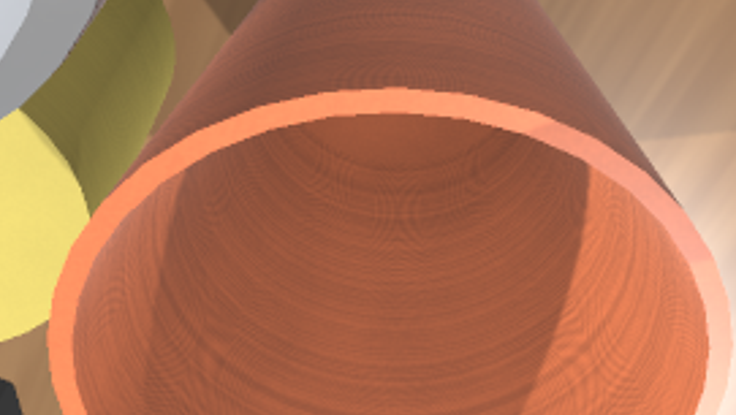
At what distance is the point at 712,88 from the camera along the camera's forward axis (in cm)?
21.4

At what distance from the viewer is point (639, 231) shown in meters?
0.145

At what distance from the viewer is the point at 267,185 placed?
0.198 metres

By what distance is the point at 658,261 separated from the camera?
0.454ft

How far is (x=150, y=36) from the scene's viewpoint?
197mm

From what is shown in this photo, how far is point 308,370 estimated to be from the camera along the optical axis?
177 mm

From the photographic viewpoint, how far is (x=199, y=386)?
160 millimetres

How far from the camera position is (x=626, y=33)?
8.16 inches

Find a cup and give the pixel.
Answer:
(392, 286)
